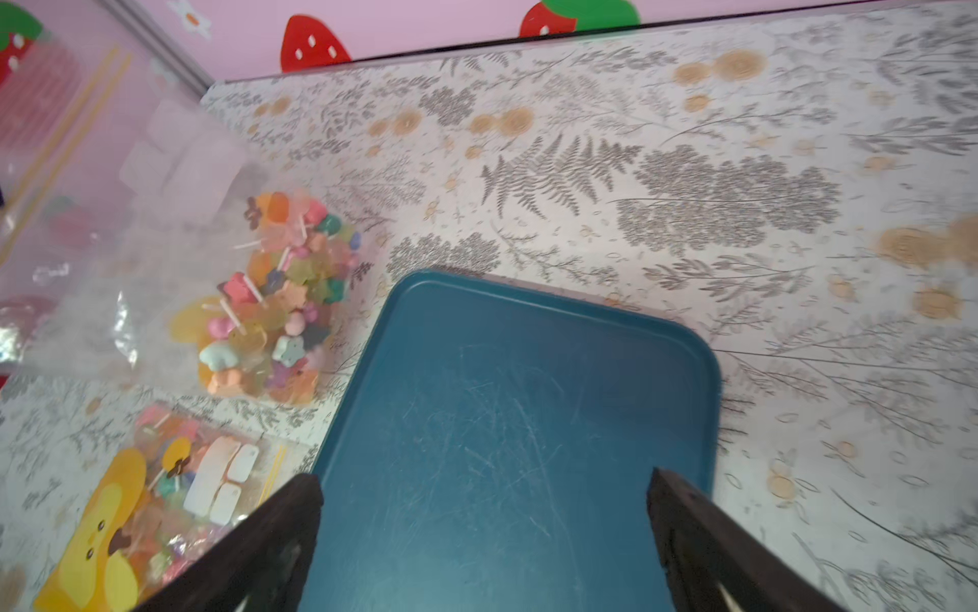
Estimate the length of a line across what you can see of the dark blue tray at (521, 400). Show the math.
Actual size ≈ 28.0 cm
Edges: (327, 437), (712, 475)
Apparent size = √((712 - 327)² + (475 - 437)²) = 387 px
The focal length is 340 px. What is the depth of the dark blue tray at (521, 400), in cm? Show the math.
Depth = focal length · actual size / apparent size = 340 · 28.0 / 387 = 24.6 cm
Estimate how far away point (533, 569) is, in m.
0.22
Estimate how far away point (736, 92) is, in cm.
31.7
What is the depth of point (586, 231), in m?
0.31
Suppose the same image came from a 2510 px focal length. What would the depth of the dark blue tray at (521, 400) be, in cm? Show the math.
Depth = focal length · actual size / apparent size = 2510 · 28.0 / 387 = 181.6 cm
